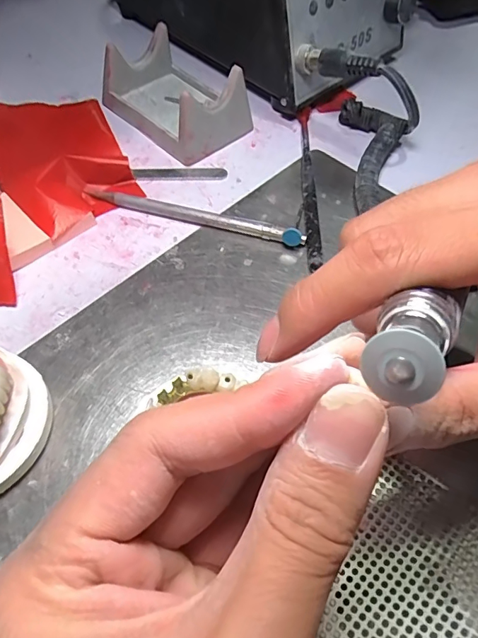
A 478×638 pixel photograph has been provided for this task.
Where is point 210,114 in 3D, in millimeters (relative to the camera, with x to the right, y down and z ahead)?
(-19, -134, 302)

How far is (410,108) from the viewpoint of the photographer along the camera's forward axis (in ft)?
0.959

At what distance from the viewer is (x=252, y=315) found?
0.805ft

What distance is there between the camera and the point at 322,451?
0.095 m

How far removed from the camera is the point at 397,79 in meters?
0.282

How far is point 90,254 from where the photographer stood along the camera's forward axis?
0.269 metres

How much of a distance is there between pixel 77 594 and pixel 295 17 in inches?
13.23

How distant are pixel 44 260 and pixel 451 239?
0.741 feet

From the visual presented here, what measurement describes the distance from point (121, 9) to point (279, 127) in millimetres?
214

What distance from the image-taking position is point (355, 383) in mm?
98

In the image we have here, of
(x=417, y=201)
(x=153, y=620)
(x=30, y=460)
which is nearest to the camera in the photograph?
(x=153, y=620)

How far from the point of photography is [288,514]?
0.296ft

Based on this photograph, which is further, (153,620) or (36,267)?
(36,267)

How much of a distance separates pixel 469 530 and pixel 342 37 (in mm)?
332

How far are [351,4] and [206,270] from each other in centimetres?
23.3

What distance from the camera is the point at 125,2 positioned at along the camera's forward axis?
411 mm

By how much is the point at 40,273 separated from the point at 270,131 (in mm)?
193

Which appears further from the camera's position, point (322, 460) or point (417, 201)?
point (417, 201)

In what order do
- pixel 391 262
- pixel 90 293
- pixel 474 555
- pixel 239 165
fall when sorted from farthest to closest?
pixel 239 165
pixel 90 293
pixel 474 555
pixel 391 262

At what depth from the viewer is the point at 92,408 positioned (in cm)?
21.6

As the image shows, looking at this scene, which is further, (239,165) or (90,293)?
(239,165)

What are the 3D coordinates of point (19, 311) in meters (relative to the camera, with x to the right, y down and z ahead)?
(-0.117, -0.004, 0.246)

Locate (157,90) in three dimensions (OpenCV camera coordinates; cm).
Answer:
(-6.3, -17.5, 35.2)
